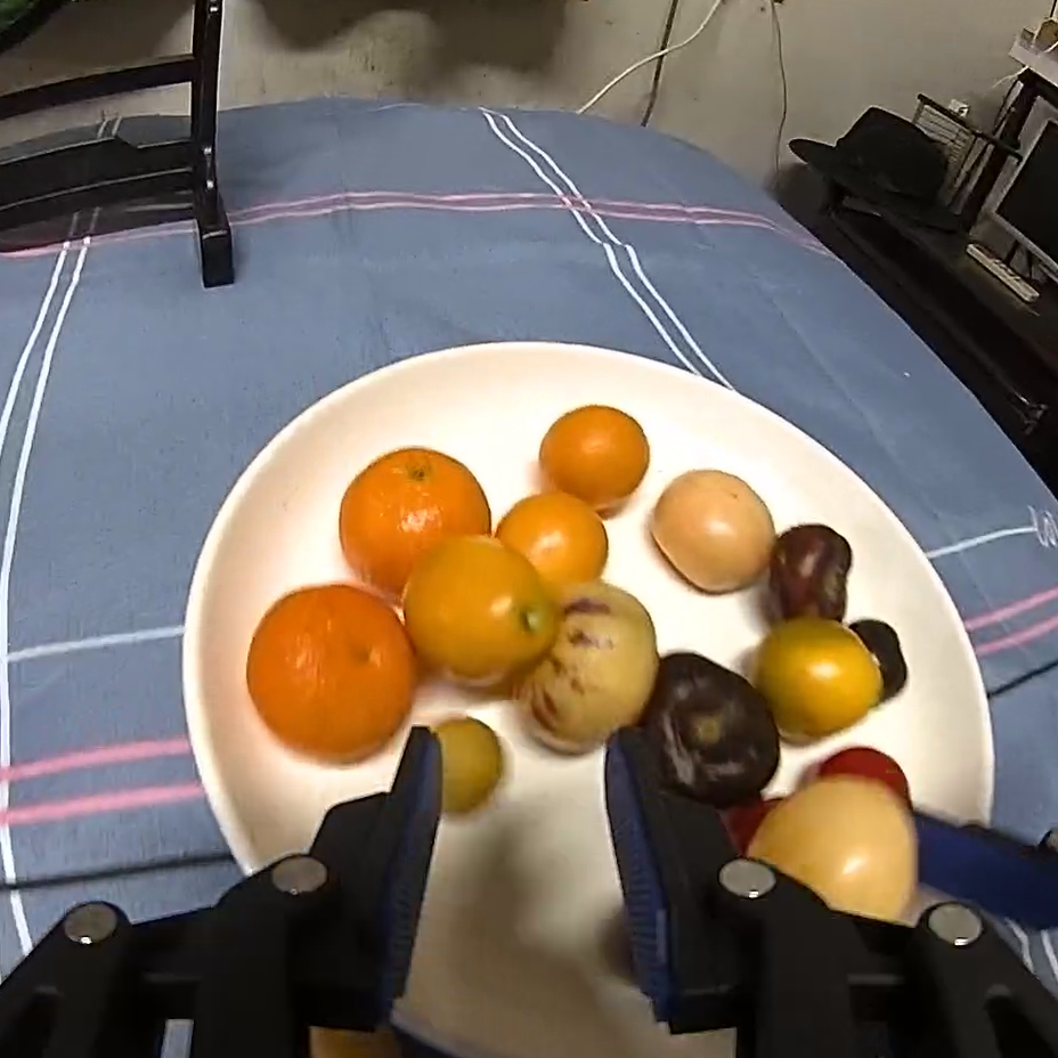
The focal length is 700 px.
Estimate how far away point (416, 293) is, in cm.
31.9
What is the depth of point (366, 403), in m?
0.229
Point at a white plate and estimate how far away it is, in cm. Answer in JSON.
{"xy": [518, 982], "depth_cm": 14.8}
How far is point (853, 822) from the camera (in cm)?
12.2
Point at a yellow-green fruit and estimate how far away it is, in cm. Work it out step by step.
Pixel: (466, 746)
Opposite edges: (464, 717), (477, 807)
Size in the image = sqrt((477 - 464)^2 + (807 - 717)^2) = 91 px
Physical size ≈ 2.3 cm
Depth = focal length * physical size / size in the image = 700 * 2.3 / 91 = 17.7 cm
